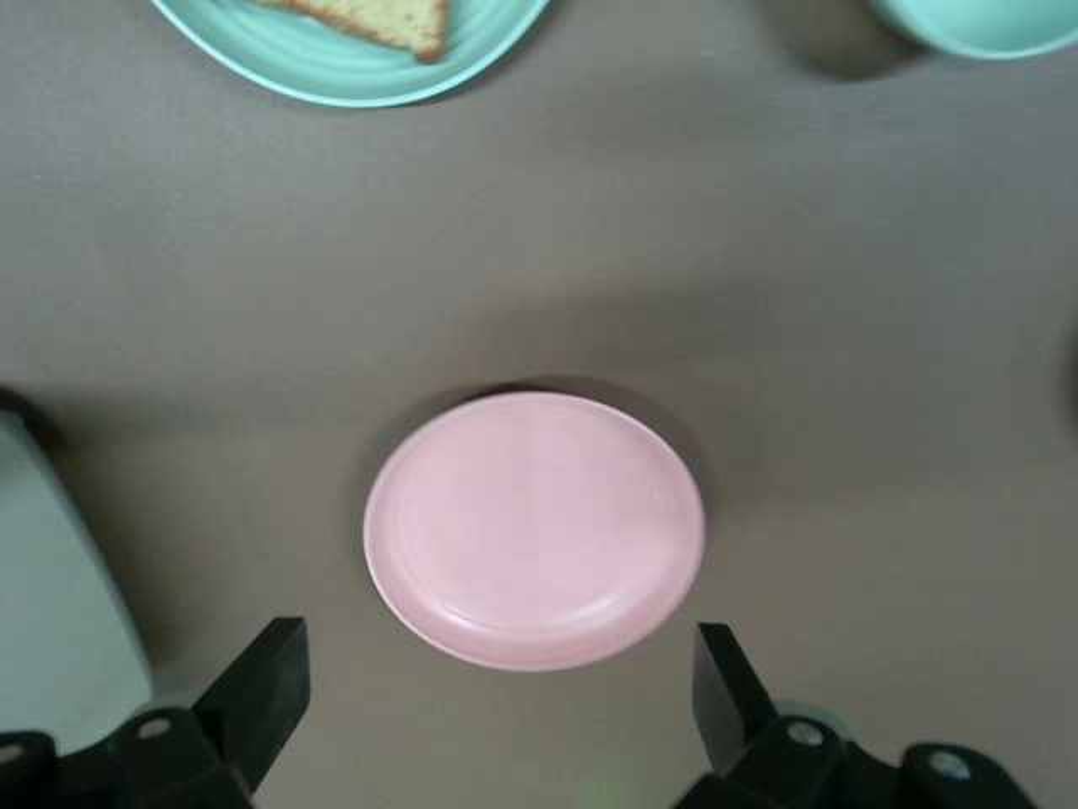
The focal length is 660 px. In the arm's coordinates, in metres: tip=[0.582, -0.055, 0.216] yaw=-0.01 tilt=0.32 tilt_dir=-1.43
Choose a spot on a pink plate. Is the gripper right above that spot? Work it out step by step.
Pink plate: at (533, 530)
Spot straight below the gripper: (504, 372)
Gap right in the image ≈ 0.013 m
Gap up in the image ≈ -0.103 m
Image right, in the arm's axes = (cos(yaw), sin(yaw)) = (cos(-0.01), sin(-0.01)) = (1.000, -0.010)
Image up, in the arm's axes = (-sin(yaw), cos(yaw)) = (0.010, 1.000)
Move = gap right · image right + gap up · image up = 0.013 · (1.000, -0.010) + (-0.103) · (0.010, 1.000) = (0.012, -0.103) m
Goal = tip + move = (0.582, -0.055) + (0.012, -0.103) = (0.594, -0.158) m
Distance to move = √(0.012² + (-0.103)²) = 0.104 m
Lined up (within 0.02 m)? 0.104 ≥ 0.02, so no
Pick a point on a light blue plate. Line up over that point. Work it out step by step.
Light blue plate: at (287, 51)
Spot straight below the gripper: (504, 372)
Gap right in the image ≈ -0.089 m
Gap up in the image ≈ 0.159 m
Image right, in the arm's axes = (cos(yaw), sin(yaw)) = (cos(-0.01), sin(-0.01)) = (1.000, -0.010)
Image up, in the arm's axes = (-sin(yaw), cos(yaw)) = (0.010, 1.000)
Move = gap right · image right + gap up · image up = -0.089 · (1.000, -0.010) + 0.159 · (0.010, 1.000) = (-0.087, 0.160) m
Goal = tip + move = (0.582, -0.055) + (-0.087, 0.160) = (0.495, 0.105) m
Distance to move = √((-0.087)² + 0.160²) = 0.182 m
Lined up to begin with (within 0.02 m)? 0.182 ≥ 0.02, so no
